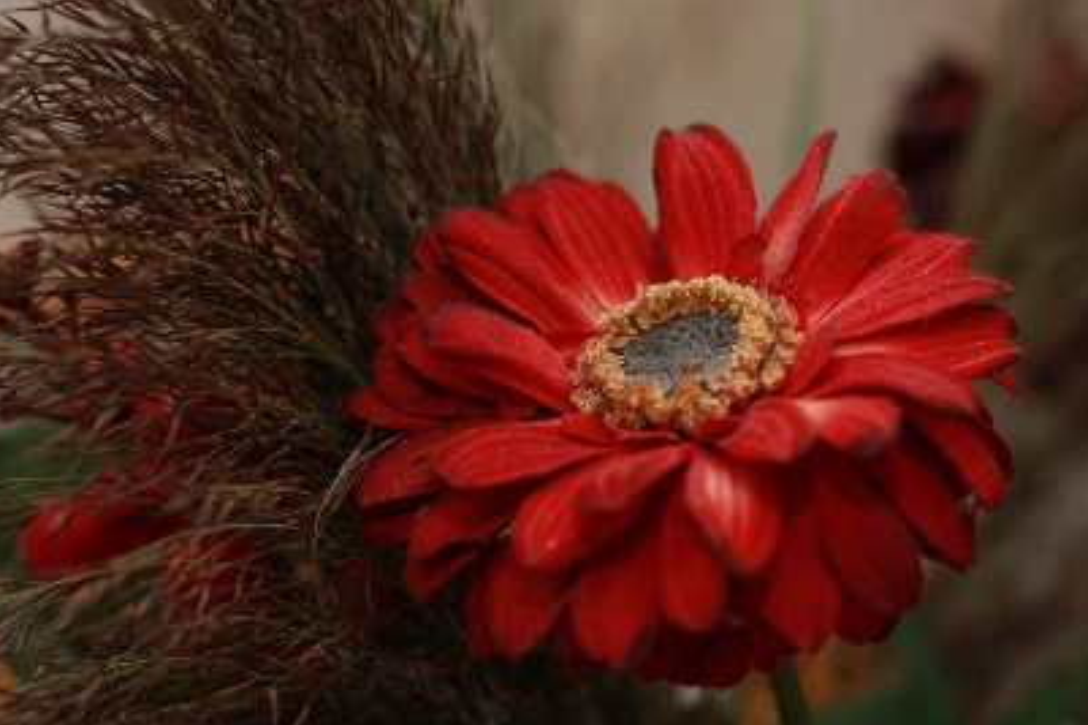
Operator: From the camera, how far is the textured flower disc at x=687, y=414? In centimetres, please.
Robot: Approx. 29.2 centimetres.
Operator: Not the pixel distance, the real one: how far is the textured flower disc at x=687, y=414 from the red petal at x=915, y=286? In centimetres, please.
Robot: Approx. 3.8 centimetres.
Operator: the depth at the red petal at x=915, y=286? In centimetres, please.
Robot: Approx. 29.3 centimetres.
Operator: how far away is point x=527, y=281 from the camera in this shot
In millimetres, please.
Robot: Approx. 314 millimetres.
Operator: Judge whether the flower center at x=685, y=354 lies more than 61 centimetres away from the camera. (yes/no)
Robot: No.
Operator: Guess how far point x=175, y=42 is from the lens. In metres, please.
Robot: Approx. 0.292 metres.
